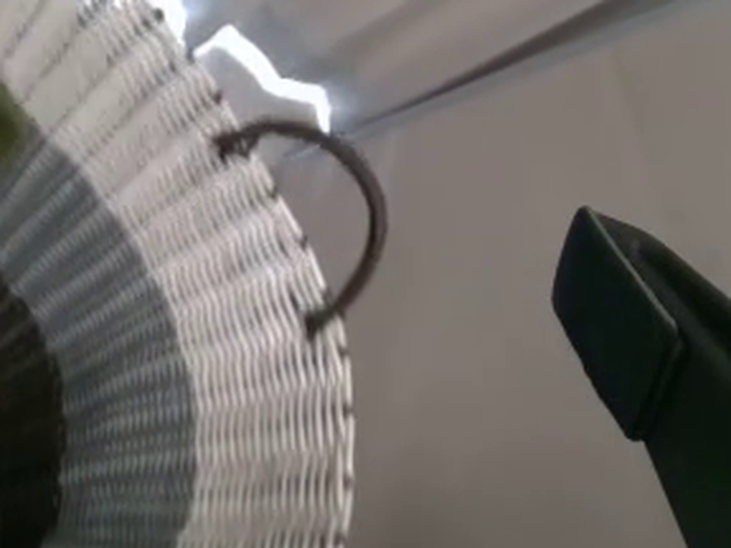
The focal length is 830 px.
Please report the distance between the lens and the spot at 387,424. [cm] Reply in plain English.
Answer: About 117.5 cm from the camera.
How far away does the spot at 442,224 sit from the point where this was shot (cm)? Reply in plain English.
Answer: 123.0 cm, roughly.
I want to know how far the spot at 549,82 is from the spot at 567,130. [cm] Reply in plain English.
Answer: ~8.5 cm
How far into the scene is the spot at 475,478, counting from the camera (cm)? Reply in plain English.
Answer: Estimated at 109.1 cm.
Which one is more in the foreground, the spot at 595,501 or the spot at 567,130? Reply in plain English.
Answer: the spot at 595,501
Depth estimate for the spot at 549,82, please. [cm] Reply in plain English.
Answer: About 121.4 cm.
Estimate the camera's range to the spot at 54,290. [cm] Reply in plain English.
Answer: 65.6 cm or so.
